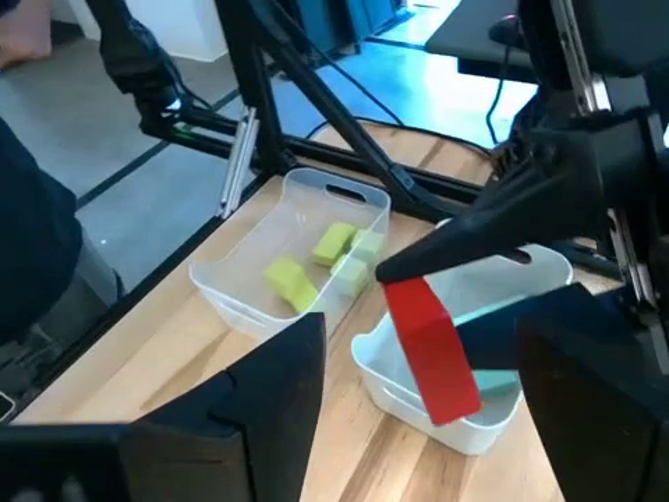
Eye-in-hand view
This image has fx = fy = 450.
* **gripper approach offset of the red block:** 0.011 meters
